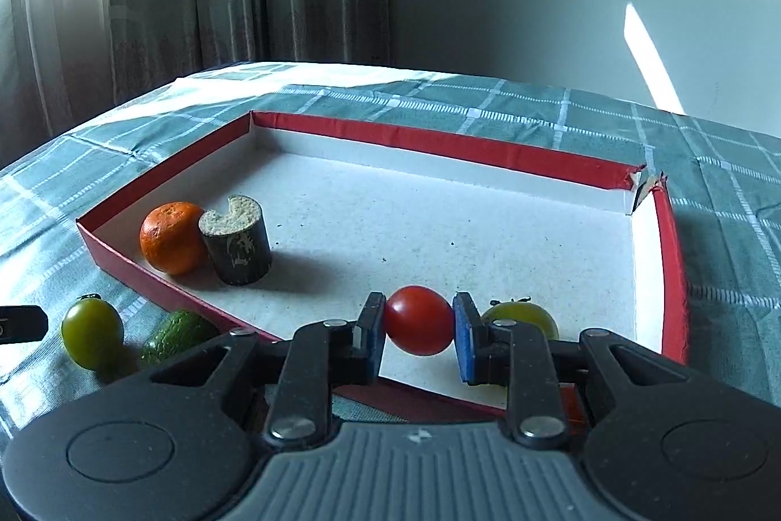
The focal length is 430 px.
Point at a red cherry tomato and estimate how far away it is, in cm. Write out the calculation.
Pixel: (418, 313)
Edge pixels: (418, 286), (418, 355)
Span in pixels = 355 − 286 = 69 px
Actual span ≈ 2.2 cm
Depth = focal length × actual span ÷ span in pixels = 430 × 2.2 ÷ 69 = 13.7 cm
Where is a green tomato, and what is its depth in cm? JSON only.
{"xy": [93, 326], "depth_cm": 14.4}
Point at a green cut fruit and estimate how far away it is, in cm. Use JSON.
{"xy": [184, 329], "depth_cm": 14.8}
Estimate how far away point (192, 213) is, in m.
0.208
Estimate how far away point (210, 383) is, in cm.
6.4
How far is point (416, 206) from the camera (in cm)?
27.3
